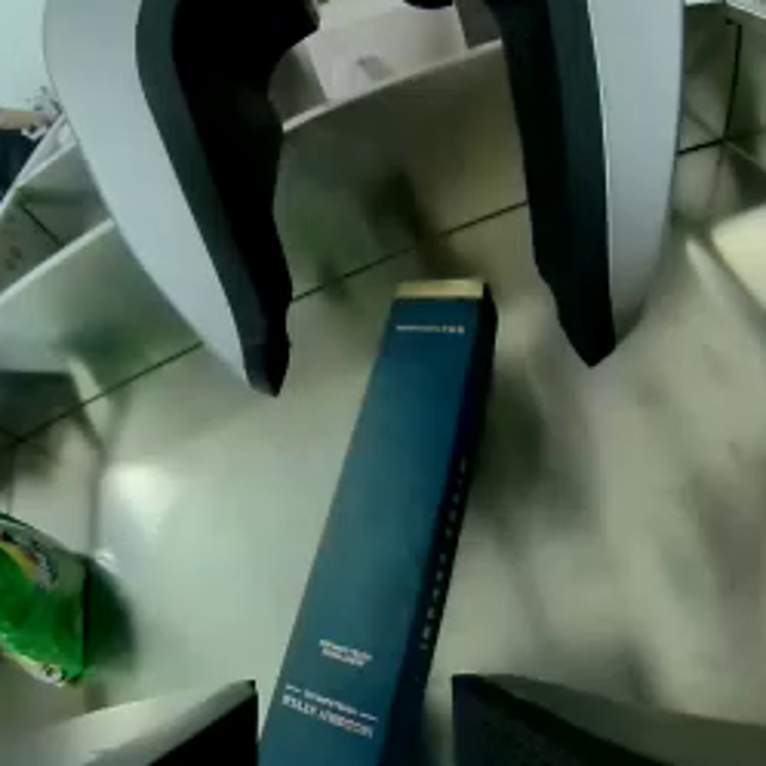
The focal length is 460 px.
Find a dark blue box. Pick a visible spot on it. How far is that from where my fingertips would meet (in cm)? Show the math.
Where the fingertips would meet: at (391, 659), depth ≈ 11.0 cm
Dark blue box: at (343, 721), depth ≈ 12.4 cm
Ahead = object depth − fingertip depth = 12.4 − 11.0 = 1.4 cm
Right of the fingertips ≈ -1.3 cm
Down from the fingertips ≈ 2.7 cm
Distance = √(ahead² + right² + down²) = √(1.4² + (-1.3)² + 2.7²) = 3.3 cm
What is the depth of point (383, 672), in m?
0.126
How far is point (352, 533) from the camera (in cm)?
14.8
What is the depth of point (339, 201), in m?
0.184
